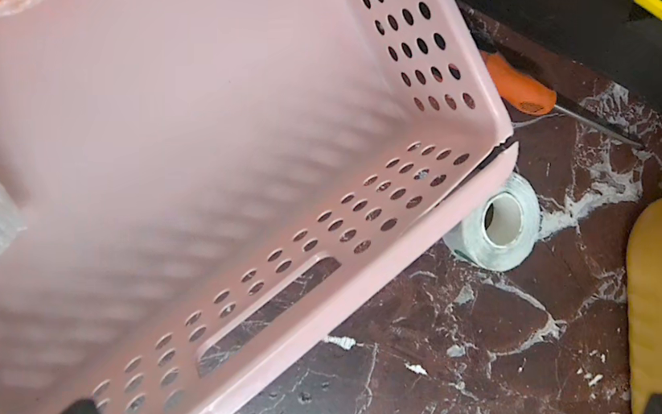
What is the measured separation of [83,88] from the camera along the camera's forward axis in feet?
0.825

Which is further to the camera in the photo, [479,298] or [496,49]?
[479,298]

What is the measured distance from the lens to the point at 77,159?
25.6 cm

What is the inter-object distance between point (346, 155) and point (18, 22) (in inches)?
6.49

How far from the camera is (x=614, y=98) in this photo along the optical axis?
1.173ft

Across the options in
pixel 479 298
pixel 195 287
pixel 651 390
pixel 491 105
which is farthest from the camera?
pixel 651 390

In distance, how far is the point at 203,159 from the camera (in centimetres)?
27.4

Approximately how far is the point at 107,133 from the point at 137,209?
0.036 metres

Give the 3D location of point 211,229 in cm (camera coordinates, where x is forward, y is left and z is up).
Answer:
(28.1, 5.9, -0.8)

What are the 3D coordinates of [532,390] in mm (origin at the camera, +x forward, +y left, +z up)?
(367, -133, -109)

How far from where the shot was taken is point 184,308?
275mm

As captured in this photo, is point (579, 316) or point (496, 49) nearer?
point (496, 49)

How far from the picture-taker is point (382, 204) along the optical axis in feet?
0.840

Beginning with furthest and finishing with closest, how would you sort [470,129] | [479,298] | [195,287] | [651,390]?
[651,390]
[479,298]
[195,287]
[470,129]

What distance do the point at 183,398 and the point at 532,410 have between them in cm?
24.6

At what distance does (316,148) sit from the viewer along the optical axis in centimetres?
29.1

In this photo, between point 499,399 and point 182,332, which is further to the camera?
point 499,399

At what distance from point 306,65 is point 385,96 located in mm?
48

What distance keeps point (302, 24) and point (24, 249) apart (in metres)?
0.162

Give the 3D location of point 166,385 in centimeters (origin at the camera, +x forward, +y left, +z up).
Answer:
(23.1, 6.3, -6.3)

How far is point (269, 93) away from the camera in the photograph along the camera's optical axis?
0.279m

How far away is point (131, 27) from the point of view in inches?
9.96

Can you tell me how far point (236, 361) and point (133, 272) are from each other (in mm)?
83
